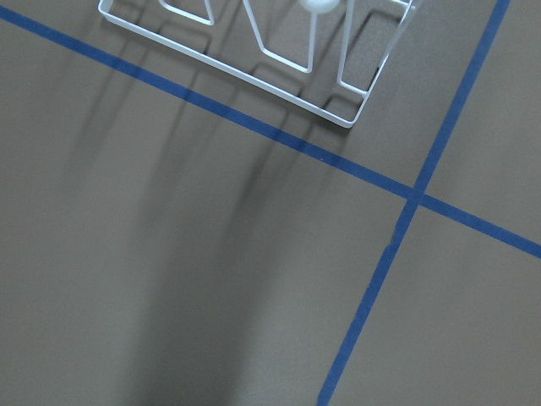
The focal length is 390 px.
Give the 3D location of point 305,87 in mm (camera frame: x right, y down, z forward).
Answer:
(28, -93, 319)

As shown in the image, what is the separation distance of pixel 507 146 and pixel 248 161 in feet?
0.687

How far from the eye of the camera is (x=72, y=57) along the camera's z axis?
1.076 feet

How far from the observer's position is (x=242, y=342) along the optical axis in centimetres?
31.7

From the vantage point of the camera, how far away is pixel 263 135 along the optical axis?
32.1 centimetres

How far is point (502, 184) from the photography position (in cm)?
31.3

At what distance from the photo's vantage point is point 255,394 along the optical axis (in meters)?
0.315

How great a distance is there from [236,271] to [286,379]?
3.76 inches

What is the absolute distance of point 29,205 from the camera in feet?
1.069

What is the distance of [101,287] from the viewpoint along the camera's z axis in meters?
0.322

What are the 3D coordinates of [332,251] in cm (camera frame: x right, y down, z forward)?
(4.9, 4.0, 31.6)

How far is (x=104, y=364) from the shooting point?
1.050 ft

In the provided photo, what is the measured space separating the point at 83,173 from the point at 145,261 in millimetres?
90

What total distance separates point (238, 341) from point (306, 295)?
66 millimetres

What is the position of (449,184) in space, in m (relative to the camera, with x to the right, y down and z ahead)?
(0.143, -0.014, 0.315)

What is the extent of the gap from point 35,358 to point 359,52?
14.43 inches

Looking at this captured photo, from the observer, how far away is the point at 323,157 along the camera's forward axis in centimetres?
31.9

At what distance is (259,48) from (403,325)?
0.253 meters
